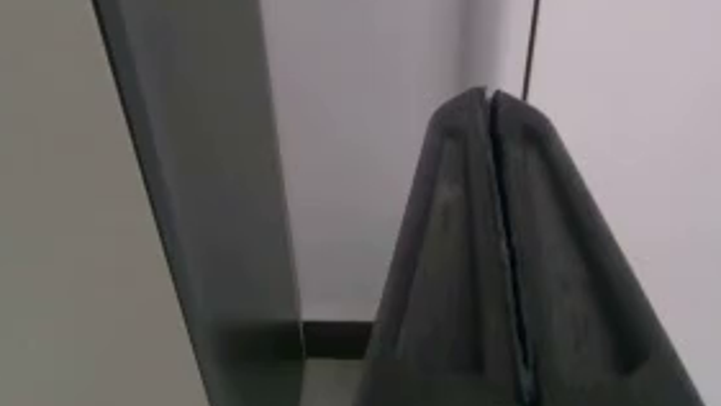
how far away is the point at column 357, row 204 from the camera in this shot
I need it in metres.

0.760

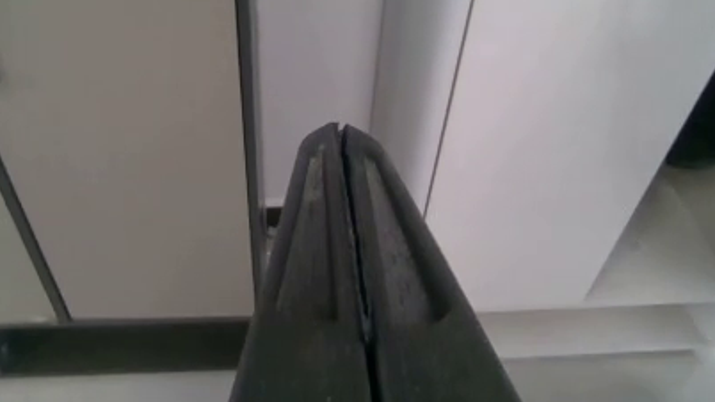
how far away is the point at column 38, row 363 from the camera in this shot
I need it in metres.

0.708

